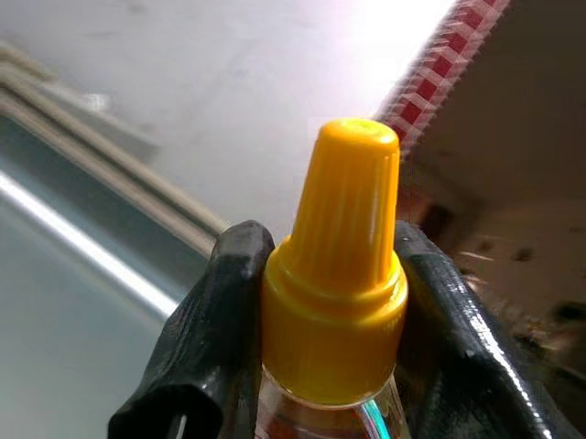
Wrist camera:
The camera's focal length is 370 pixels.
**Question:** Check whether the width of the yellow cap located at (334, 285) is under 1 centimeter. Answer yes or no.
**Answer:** no

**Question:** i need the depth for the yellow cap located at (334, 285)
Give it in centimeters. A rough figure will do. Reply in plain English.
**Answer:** Seen from the camera, the yellow cap located at (334, 285) lies at a depth of 6 centimeters.

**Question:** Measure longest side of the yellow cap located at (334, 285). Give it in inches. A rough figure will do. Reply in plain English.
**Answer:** Tip to tip, the yellow cap located at (334, 285) measures about 2 inches.

